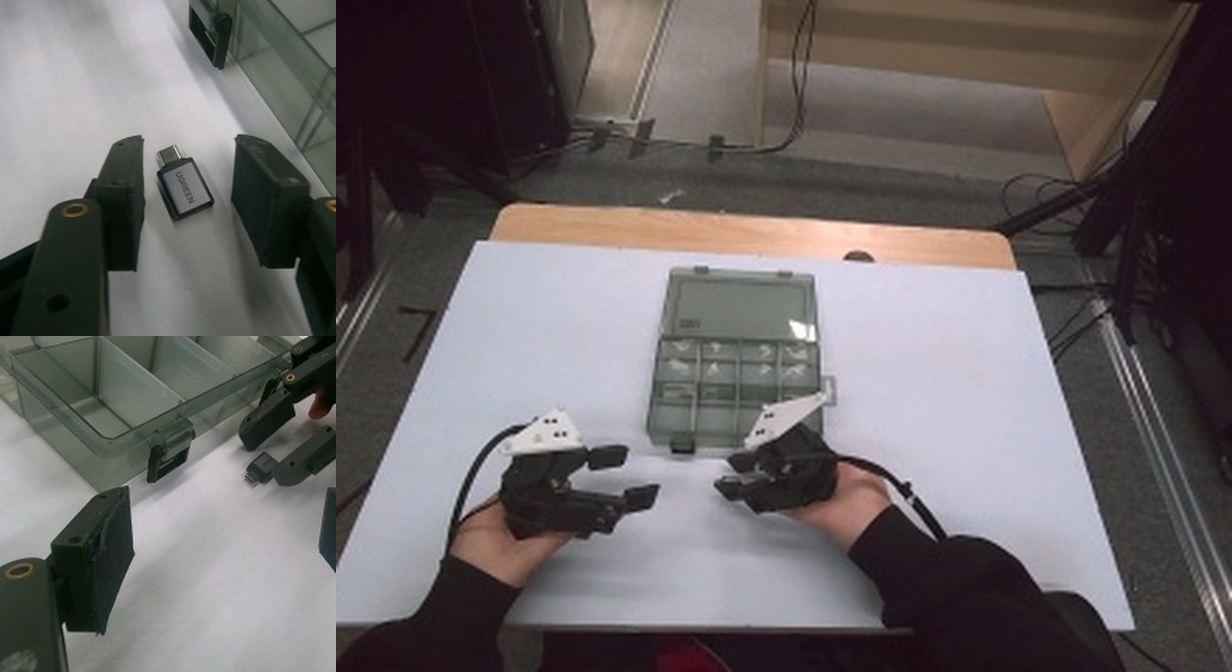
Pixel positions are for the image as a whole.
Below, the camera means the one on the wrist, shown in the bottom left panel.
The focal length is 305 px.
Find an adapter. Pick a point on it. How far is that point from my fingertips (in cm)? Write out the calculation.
Where the fingertips would meet: pixel (223, 509), depth ≈ 11.2 cm
Adapter: pixel (259, 468), depth ≈ 18.9 cm
Forward = object depth − fingertip depth = 18.9 − 11.2 = 7.7 cm
Right of the fingertips ≈ 3.0 cm
Down from the fingertips ≈ -2.4 cm
Straight-line distance = √(forward² + right² + down²) = √(7.7² + 3.0² + (-2.4)²) = 8.6 cm
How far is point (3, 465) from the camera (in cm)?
14.8
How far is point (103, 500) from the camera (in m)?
0.080
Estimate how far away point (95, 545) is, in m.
0.063
